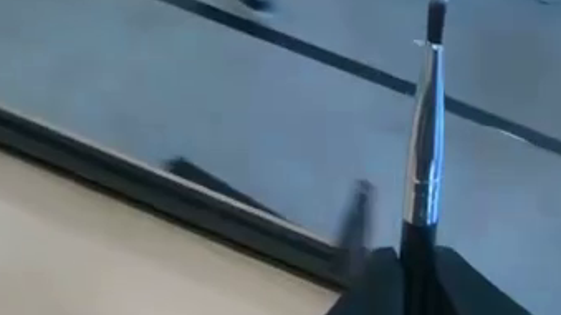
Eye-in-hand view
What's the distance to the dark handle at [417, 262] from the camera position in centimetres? Around 9.8 cm.
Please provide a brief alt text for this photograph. Small brush held above a blue-grey surface
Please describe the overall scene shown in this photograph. A small brush with dark bristles, a shiny silver ferrule and a black handle points upward from the dark gripper at the bottom of the view. Behind it is a smooth blue-grey surface crossed by a dark line and bordered by a dark edge, with some blurred dark shapes visible. A pale beige area fills the lower left corner.
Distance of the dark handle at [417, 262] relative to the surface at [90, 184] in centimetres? Looks like 32.1 cm.
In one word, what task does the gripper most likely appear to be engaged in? Brushing
